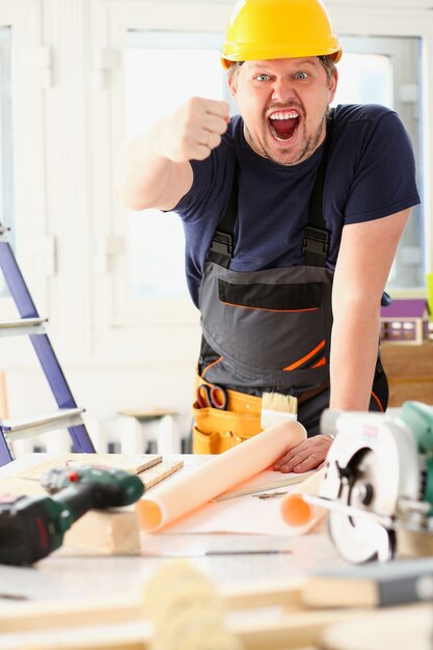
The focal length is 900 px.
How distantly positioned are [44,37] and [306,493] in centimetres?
254

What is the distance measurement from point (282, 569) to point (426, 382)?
223 cm

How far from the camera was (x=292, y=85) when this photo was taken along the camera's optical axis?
6.00ft

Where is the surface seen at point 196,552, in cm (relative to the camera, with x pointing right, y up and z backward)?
(-2, -29, -113)

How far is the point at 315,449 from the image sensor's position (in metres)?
1.57

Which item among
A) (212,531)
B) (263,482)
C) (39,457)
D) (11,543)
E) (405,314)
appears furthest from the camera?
(405,314)

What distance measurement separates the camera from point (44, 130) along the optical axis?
331 centimetres

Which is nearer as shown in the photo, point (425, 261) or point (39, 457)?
point (39, 457)

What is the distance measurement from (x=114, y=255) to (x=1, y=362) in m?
0.58

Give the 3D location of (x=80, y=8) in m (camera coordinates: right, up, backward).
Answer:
(-0.50, 1.16, -3.30)

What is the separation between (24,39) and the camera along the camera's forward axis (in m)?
3.31

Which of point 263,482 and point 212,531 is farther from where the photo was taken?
point 263,482

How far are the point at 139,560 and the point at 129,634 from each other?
0.47 meters

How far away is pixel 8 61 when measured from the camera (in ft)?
11.1

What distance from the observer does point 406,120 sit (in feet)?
12.0

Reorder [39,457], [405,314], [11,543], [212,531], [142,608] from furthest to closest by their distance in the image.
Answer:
[405,314] → [39,457] → [212,531] → [11,543] → [142,608]

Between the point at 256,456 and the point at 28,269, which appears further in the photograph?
the point at 28,269

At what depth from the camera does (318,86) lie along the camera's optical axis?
186 centimetres

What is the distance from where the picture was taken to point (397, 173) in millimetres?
1914

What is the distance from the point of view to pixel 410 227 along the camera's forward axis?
145 inches

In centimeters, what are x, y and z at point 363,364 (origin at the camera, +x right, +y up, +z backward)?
(29, -8, -180)

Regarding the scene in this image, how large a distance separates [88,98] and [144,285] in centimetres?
73

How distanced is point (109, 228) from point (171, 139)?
196 cm
